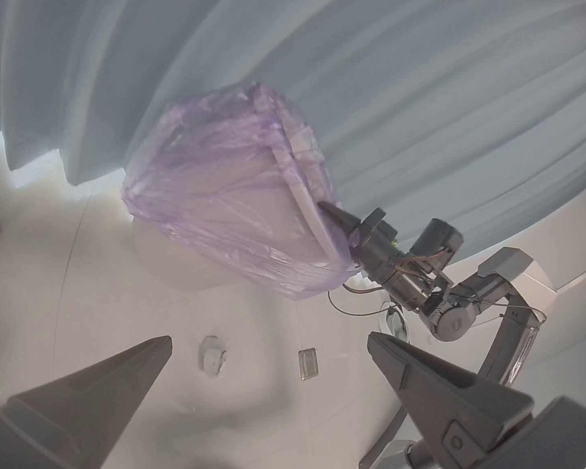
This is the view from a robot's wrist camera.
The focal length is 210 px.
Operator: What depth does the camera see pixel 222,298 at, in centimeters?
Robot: 61.1 cm
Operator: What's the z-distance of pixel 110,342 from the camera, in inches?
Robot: 12.7 in
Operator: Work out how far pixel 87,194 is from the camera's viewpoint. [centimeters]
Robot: 38.4 cm
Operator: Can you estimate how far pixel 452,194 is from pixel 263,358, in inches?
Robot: 35.9 in
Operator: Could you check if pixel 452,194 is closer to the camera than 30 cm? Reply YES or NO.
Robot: NO
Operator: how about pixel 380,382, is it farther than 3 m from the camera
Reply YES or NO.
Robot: NO
